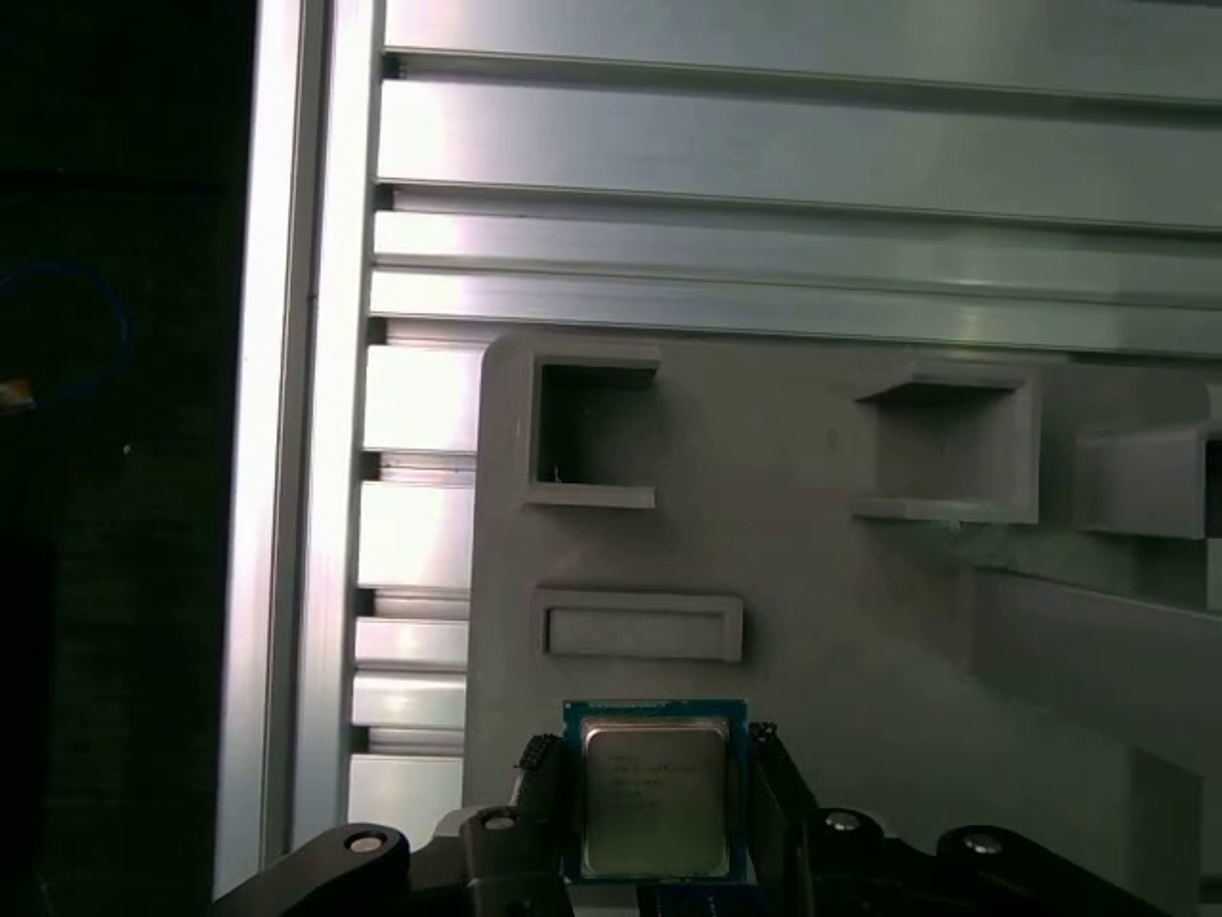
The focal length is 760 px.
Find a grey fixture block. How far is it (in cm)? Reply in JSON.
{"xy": [642, 625], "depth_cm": 20.7}
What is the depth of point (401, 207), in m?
0.226
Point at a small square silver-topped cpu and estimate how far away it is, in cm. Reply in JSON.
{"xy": [655, 772], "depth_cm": 14.4}
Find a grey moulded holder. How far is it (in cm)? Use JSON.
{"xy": [1142, 482], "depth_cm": 19.9}
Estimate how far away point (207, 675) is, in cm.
104.6
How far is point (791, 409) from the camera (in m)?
0.219
